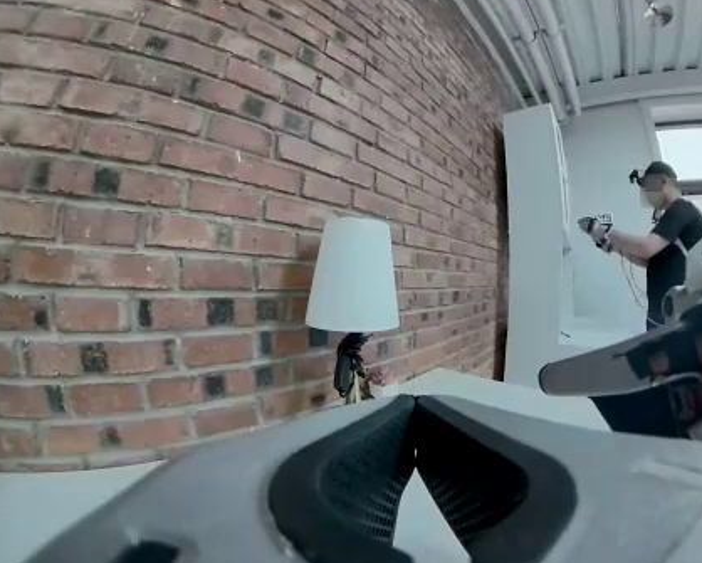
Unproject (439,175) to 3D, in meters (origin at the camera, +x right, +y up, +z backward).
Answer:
(0.281, 0.356, -0.765)

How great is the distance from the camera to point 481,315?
994mm

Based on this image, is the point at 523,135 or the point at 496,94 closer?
the point at 523,135

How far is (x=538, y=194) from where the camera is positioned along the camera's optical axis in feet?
2.998

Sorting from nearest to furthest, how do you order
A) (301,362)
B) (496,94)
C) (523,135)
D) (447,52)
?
(301,362)
(447,52)
(523,135)
(496,94)

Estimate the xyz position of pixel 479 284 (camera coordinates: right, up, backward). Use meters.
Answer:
(0.537, -0.017, -0.975)

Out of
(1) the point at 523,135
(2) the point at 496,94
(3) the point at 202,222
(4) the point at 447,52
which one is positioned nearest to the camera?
(3) the point at 202,222

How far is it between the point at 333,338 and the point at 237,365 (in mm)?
195

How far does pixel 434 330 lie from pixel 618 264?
1978 millimetres

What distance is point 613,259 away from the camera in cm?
136.5

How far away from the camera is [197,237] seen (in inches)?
14.92

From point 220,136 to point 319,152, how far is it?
7.64 inches

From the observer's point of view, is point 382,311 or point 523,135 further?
point 523,135

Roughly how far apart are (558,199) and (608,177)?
1485 mm

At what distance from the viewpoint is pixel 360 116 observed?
55.3cm

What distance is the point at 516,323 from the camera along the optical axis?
100.5 centimetres

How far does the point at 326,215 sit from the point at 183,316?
1.026ft

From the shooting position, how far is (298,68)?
44.5cm

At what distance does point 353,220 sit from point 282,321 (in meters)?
0.224

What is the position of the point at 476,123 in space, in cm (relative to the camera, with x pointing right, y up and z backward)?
(54.1, 73.7, -94.7)

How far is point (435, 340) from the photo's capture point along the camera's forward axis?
0.771 m

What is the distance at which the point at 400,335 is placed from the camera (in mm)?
666

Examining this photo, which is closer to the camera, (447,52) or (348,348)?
(348,348)
